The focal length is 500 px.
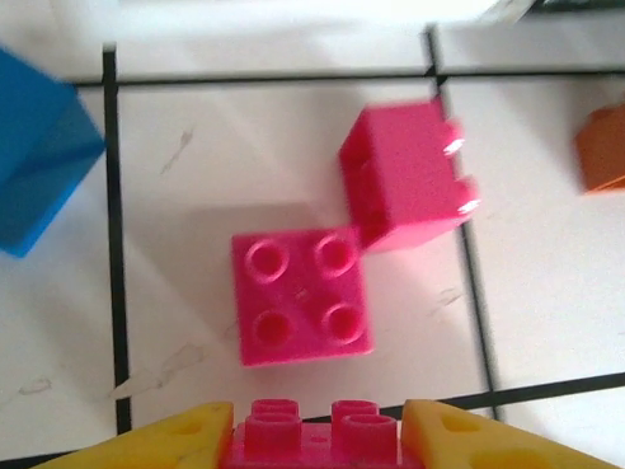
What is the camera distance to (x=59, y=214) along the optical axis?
0.133m

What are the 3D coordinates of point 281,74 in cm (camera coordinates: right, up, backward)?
(-0.9, 4.8, -15.3)

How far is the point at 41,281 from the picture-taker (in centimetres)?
12.9

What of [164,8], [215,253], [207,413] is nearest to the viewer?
[207,413]

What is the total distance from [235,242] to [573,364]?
10.6cm

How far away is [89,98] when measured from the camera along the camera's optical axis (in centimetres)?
14.2

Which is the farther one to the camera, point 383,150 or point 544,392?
point 544,392

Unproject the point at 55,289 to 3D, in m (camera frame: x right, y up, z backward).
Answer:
(-0.067, -0.014, -0.129)

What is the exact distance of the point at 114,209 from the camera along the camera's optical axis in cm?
13.6

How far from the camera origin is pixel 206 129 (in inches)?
5.72

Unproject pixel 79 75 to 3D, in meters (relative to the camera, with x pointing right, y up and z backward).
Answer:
(-0.066, 0.045, -0.143)

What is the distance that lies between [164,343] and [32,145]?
0.057m

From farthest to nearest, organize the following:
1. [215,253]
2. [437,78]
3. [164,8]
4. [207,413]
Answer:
[437,78] → [215,253] → [164,8] → [207,413]

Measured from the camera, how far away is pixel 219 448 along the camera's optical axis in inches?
2.96

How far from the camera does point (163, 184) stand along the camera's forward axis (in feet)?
0.458

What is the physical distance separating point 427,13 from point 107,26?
0.080 metres

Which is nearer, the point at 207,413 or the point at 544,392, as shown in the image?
the point at 207,413

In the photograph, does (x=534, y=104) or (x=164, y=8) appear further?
(x=534, y=104)

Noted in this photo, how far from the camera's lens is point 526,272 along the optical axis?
151 millimetres

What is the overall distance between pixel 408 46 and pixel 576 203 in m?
0.073

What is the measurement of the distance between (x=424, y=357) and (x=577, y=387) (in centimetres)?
4.7

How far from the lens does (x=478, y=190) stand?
0.508 feet

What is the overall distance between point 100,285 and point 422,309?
88 mm
